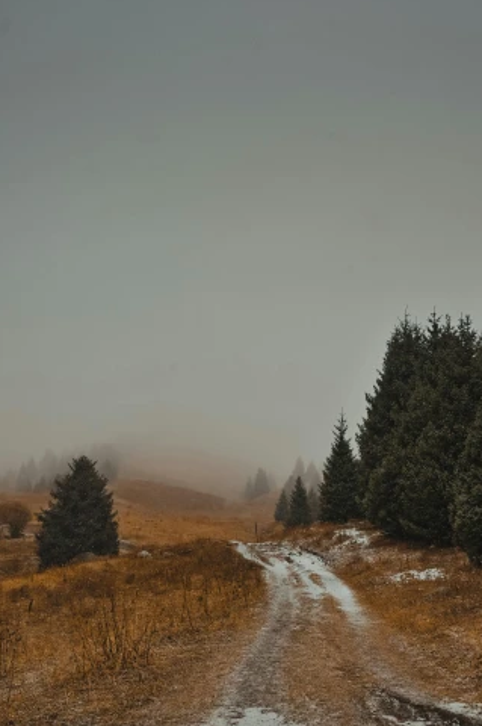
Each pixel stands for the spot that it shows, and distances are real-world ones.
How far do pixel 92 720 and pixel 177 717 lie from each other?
1.19m

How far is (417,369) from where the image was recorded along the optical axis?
118 feet

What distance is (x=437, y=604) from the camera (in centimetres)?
1447

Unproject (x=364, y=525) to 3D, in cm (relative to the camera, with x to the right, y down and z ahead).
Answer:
(966, 1280, 3878)

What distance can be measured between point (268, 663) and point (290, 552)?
2818cm

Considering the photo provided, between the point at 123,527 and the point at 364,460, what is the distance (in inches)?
1916

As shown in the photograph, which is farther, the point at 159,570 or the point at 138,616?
the point at 159,570

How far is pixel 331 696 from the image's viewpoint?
776 centimetres

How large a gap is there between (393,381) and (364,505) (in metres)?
11.1

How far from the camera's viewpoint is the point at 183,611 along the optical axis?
15.0m

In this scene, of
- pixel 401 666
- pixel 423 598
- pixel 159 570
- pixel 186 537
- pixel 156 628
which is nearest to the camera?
pixel 401 666

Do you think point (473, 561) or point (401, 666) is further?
point (473, 561)

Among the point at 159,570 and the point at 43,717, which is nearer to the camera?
the point at 43,717

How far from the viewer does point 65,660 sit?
33.1 ft

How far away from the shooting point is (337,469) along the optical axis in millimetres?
45102

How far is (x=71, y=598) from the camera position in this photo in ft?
58.4

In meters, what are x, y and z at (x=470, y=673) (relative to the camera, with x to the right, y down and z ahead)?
(4.25, 5.76, 8.77)

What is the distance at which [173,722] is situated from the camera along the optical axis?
6.68 meters

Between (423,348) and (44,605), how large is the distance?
31541mm

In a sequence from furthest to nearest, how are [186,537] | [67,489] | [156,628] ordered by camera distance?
1. [186,537]
2. [67,489]
3. [156,628]

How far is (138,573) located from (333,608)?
36.6 feet

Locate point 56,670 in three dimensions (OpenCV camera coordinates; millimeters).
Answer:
(-3492, 5851, 9243)

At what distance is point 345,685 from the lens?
836 cm
